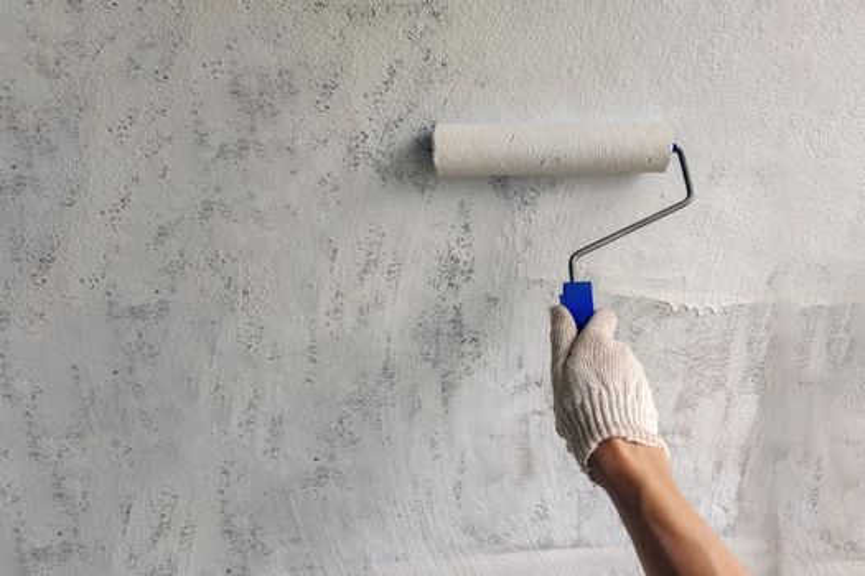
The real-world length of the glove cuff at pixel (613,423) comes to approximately 81 mm.
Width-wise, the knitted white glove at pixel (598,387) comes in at 90 mm.
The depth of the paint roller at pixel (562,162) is 1034 mm.
